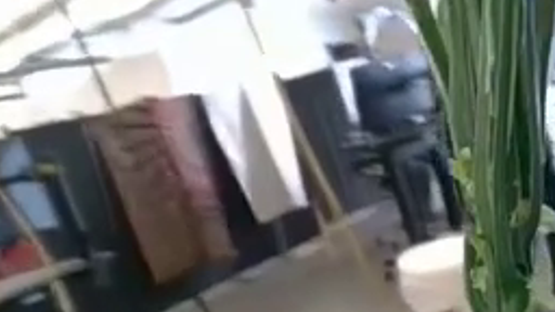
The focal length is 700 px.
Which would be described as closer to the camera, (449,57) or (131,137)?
(449,57)

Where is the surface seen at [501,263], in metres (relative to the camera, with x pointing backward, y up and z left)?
(-0.093, -0.015, -0.031)

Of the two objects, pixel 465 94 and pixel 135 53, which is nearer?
pixel 465 94

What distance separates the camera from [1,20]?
491.7 cm

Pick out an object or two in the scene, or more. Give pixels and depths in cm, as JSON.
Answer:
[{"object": "stems", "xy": [499, 107], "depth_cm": 10.0}]

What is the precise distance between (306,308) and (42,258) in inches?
93.96

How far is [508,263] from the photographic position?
9.3 centimetres

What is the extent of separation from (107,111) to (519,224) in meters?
5.49

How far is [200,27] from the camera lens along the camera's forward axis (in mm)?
5594

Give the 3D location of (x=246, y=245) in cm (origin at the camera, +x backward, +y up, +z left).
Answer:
(-586.0, -73.6, 23.2)

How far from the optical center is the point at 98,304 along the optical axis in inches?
206.47

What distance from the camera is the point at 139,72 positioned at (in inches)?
217.12

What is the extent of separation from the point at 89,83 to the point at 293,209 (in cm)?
176.3

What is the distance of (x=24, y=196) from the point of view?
9.154ft

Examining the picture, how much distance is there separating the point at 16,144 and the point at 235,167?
121.33 inches

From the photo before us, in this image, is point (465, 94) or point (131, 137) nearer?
point (465, 94)

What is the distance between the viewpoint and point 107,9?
17.226 ft

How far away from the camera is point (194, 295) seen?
5.69 metres
